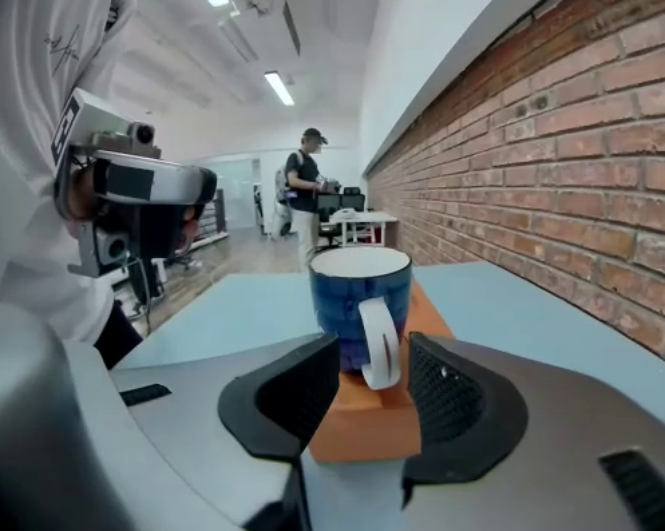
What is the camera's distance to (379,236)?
183.3 cm

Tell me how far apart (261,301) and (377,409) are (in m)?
0.370

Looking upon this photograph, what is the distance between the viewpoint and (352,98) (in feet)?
10.332

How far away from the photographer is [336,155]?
12.820 ft

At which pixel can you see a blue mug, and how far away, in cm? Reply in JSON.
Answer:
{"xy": [357, 290], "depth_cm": 12.2}

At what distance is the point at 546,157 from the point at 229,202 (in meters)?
5.313

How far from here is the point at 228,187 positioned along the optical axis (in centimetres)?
434.3

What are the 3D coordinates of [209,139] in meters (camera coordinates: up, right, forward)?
(2.561, -2.749, 3.634)

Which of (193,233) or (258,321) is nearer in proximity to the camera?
(193,233)

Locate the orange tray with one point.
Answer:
(361, 431)

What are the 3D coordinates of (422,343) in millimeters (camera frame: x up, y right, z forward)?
(-38, 41, 88)

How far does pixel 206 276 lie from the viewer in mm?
2703

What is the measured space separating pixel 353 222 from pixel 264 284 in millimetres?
1329

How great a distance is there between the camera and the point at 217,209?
436.0 centimetres

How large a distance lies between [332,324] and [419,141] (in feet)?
4.096

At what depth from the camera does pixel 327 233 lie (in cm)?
301.2

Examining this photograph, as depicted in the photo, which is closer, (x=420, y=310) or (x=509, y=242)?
(x=420, y=310)

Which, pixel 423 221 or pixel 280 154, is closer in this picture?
pixel 423 221

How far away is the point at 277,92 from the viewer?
272.0 centimetres
